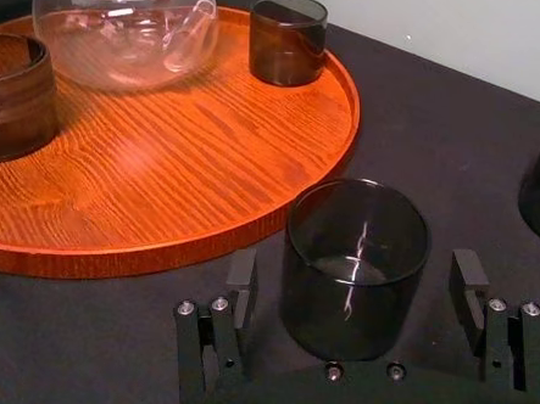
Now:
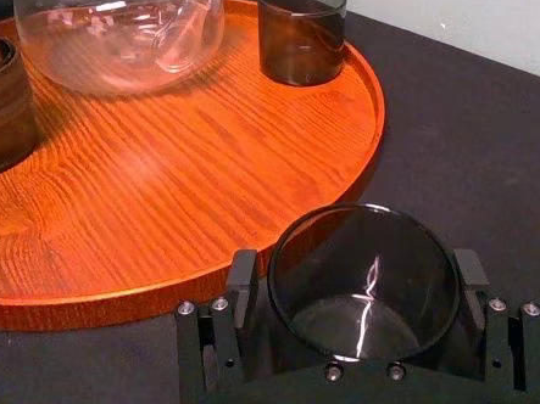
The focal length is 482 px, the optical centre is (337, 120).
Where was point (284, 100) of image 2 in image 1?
[272, 98]
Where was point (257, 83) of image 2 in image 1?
[247, 83]
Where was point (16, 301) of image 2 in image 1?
[65, 251]
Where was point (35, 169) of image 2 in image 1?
[59, 152]
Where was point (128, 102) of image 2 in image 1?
[134, 97]
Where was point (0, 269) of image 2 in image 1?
[42, 230]
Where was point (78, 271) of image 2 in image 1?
[108, 233]
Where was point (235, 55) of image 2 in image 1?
[227, 58]
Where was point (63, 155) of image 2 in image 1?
[82, 140]
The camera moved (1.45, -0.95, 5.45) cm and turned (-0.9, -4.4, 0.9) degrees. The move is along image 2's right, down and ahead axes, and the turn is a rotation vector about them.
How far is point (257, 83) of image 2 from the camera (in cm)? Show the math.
Same point in image 1: (247, 83)
Lens distortion: small
Without the rotation = (247, 83) rotated by (0.9, 4.4, -0.9) degrees = (284, 77)
Parallax in x = 284 − 257 = 27 px
Pixels from centre = 284 − 337 = -53 px
Depth = (focal length × move right − pixels from centre × move ahead) ÷ parallax = (482 × 1.45 − (-53) × 5.45) ÷ 27 = (698.9 − (-288.85)) ÷ 27 = 987.75 ÷ 27 = 36.6 cm
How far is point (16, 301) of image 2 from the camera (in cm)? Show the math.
Same point in image 1: (65, 251)
Lens distortion: small
Without the rotation = (65, 251) rotated by (0.9, 4.4, -0.9) degrees = (115, 242)
Parallax in x = 115 − 16 = 99 px
Pixels from centre = 115 − 337 = -222 px
Depth = (focal length × move right − pixels from centre × move ahead) ÷ parallax = (482 × 1.45 − (-222) × 5.45) ÷ 99 = (698.9 − (-1209.9)) ÷ 99 = 1908.8 ÷ 99 = 19.3 cm
